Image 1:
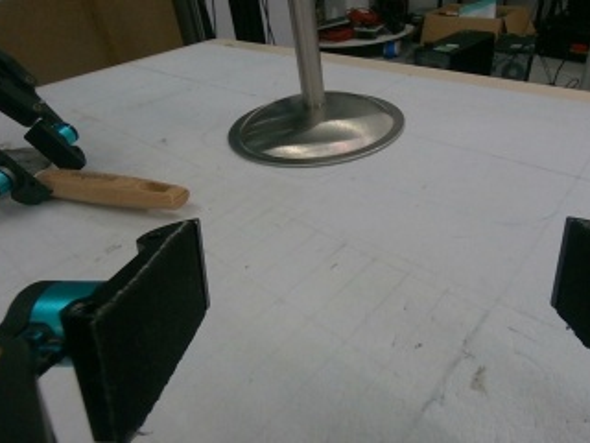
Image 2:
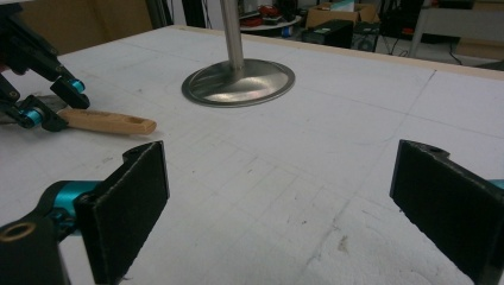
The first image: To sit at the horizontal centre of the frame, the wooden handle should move right.
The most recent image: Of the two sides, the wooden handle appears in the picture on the left.
